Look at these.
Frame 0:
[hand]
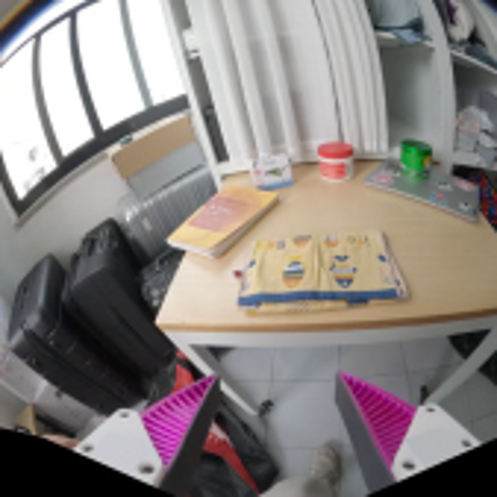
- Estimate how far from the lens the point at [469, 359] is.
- about 15.8 inches
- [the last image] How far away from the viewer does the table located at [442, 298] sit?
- about 12.0 inches
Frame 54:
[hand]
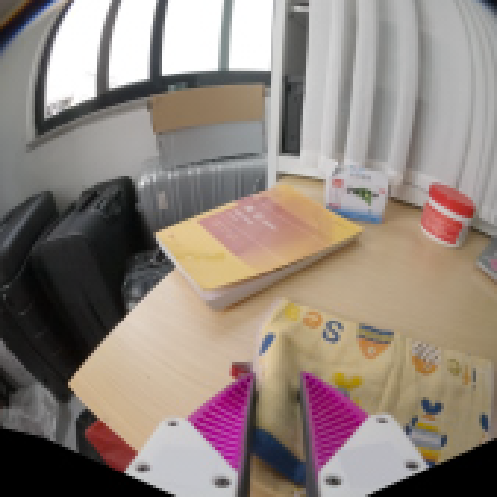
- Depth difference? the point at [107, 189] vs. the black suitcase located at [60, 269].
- about 8.2 inches
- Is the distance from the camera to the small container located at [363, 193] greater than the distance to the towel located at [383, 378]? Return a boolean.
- true
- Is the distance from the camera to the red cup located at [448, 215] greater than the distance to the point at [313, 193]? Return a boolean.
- false
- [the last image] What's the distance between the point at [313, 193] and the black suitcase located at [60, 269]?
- about 26.1 inches
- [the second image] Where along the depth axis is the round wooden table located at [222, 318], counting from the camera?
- about 9.6 inches
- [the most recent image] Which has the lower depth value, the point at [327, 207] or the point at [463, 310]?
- the point at [463, 310]
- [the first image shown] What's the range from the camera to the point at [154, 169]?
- about 36.5 inches
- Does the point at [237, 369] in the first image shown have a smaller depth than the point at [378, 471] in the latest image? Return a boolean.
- false
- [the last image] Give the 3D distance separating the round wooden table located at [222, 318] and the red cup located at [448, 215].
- about 15.1 inches
